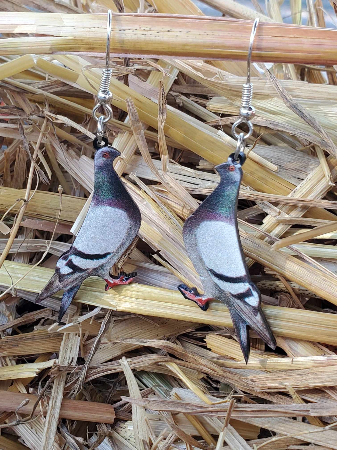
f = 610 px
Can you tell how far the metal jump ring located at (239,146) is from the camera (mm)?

Around 109 millimeters.

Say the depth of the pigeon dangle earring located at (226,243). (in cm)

The pigeon dangle earring located at (226,243) sits about 10.9 centimeters away.

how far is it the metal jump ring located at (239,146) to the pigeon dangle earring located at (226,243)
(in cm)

Estimated: 1.7 centimeters.

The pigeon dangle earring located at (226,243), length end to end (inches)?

That's around 2.4 inches.

